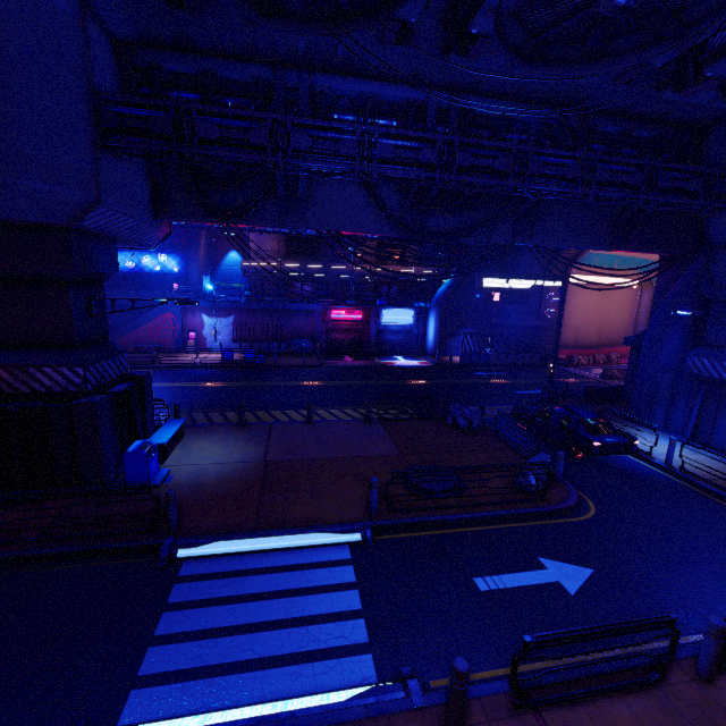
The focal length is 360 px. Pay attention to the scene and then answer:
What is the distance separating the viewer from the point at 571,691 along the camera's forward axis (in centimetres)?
554

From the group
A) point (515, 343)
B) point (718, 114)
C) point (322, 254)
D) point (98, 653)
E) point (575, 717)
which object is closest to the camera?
point (575, 717)

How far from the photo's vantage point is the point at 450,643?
6535mm

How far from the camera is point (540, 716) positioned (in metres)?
5.28

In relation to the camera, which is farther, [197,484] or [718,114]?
[718,114]

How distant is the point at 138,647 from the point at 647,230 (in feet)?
76.5

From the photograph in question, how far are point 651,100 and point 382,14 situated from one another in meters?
10.7

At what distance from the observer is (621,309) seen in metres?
38.8

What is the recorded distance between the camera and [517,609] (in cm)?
730

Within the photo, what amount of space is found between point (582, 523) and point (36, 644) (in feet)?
40.8

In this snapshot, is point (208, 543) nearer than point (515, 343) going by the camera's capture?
Yes

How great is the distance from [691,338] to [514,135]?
42.5 feet

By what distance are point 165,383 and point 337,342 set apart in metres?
17.2

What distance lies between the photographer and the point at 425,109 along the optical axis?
12672mm

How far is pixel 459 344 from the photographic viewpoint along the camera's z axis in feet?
119

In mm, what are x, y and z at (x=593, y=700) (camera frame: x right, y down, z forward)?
(3505, 5124, 5512)

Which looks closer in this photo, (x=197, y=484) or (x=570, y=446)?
(x=197, y=484)

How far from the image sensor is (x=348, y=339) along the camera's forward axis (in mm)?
36719

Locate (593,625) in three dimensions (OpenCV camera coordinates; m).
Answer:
(3.39, 3.85, 5.33)

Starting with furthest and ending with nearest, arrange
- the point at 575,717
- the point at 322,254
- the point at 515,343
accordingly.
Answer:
the point at 322,254 → the point at 515,343 → the point at 575,717

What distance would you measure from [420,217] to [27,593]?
52.8 feet

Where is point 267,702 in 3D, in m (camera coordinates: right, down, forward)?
(-1.44, 5.10, 5.45)

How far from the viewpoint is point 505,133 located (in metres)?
13.4
